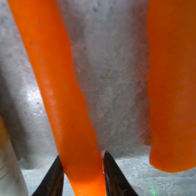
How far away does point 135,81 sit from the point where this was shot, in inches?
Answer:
2.5 inches
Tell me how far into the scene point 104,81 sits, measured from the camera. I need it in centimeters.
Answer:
6.2 centimeters
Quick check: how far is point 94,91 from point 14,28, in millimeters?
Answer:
48 millimeters
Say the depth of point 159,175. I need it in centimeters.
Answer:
11.5 centimeters
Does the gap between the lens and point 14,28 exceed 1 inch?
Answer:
yes
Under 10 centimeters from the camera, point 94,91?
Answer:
yes
